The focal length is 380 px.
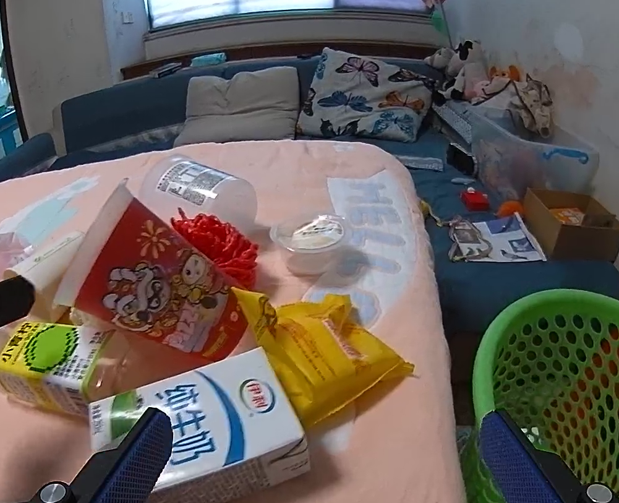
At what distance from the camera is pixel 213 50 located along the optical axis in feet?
7.546

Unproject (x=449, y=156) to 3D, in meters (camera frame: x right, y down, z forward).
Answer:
(0.536, -0.382, 1.382)

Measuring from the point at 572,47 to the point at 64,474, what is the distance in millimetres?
1558

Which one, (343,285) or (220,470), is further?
(343,285)

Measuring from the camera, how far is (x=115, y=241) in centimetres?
18.7

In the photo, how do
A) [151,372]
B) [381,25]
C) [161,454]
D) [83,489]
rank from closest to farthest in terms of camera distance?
1. [83,489]
2. [161,454]
3. [151,372]
4. [381,25]

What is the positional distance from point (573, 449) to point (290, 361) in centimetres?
42.0

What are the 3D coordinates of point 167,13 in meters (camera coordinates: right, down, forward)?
(-1.062, -1.819, 2.320)

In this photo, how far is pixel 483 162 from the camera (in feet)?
3.928

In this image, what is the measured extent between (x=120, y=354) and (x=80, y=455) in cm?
7.5

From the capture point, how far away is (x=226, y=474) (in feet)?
0.490

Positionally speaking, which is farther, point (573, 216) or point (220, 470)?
point (573, 216)

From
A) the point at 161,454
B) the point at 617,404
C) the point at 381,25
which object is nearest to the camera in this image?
the point at 161,454

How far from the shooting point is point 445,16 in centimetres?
192.8

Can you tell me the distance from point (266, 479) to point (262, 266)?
0.678 ft

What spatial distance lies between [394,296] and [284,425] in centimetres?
17.0

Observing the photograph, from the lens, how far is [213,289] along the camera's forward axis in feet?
0.740

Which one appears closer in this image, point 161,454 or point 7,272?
point 161,454

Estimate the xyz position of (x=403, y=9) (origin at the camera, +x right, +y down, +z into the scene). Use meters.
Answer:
(0.640, -1.777, 2.298)

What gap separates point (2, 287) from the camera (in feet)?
0.401

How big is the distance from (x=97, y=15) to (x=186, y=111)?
0.945 m

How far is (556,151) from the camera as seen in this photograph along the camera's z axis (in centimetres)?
88.0

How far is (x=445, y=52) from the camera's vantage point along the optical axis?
1714mm
